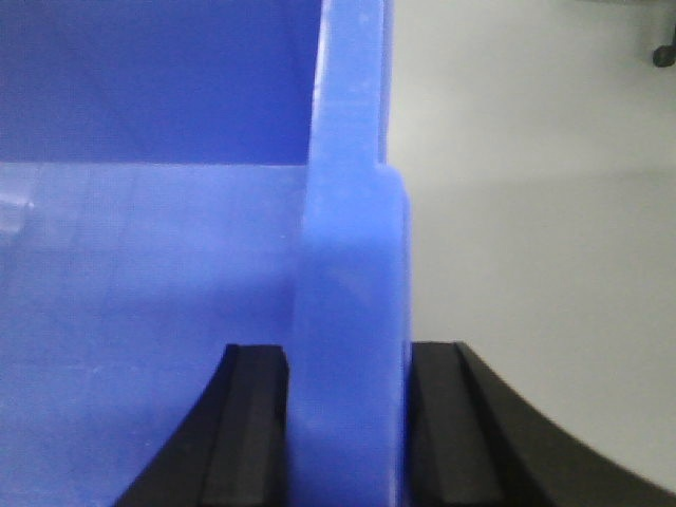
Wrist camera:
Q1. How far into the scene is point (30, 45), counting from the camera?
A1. 0.228 m

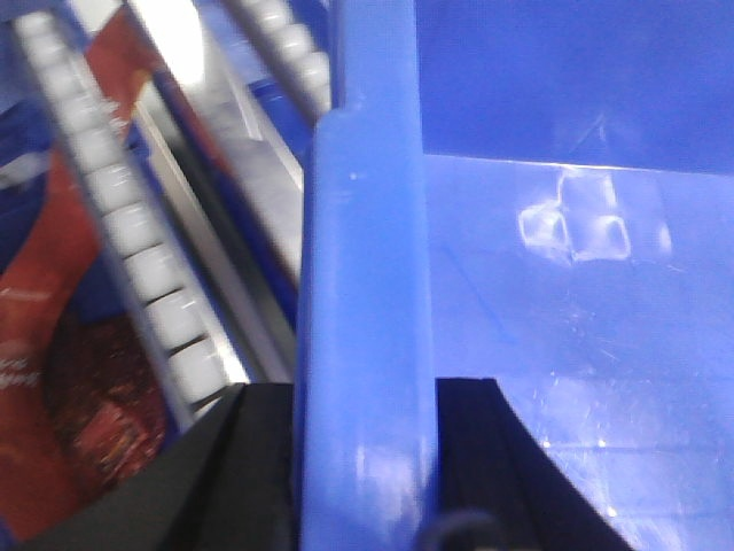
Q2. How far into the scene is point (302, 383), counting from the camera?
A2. 0.085 m

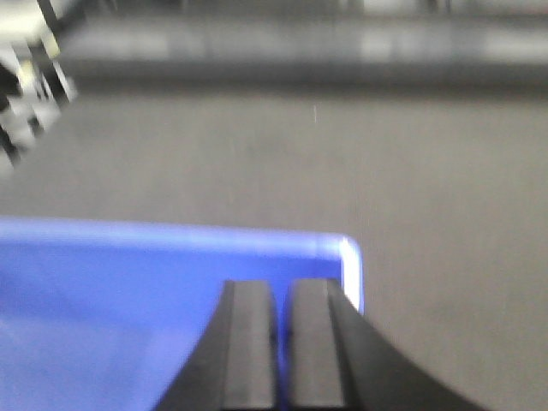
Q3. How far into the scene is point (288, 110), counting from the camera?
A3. 0.860 m

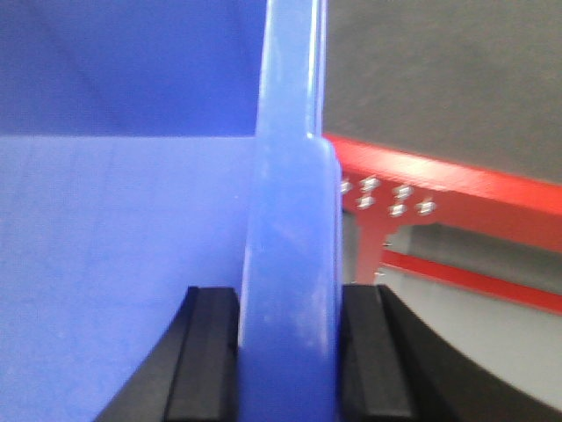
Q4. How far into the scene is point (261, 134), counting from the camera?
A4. 0.113 m

